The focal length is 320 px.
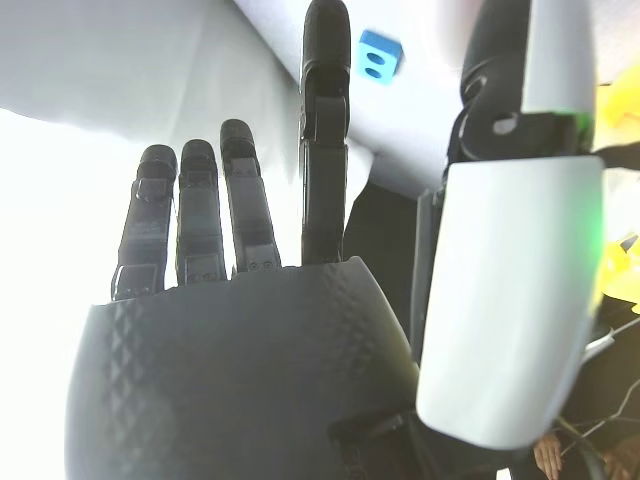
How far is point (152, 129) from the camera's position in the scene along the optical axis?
9.88 inches

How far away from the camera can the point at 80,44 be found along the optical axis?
20.0cm

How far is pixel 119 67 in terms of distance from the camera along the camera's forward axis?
220 mm

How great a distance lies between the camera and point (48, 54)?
0.190 m

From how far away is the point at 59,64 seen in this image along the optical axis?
0.642ft

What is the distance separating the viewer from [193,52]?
254mm

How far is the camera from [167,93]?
25.0 cm

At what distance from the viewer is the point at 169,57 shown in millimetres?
242

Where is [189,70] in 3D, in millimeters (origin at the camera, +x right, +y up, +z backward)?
(-110, 155, -257)

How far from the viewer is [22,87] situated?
0.612 ft

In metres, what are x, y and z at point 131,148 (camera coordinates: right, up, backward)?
(-0.150, 0.086, -0.245)

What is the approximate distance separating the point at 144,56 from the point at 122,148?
70 mm

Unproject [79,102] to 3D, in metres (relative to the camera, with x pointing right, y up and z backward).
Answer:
(-0.167, 0.107, -0.209)
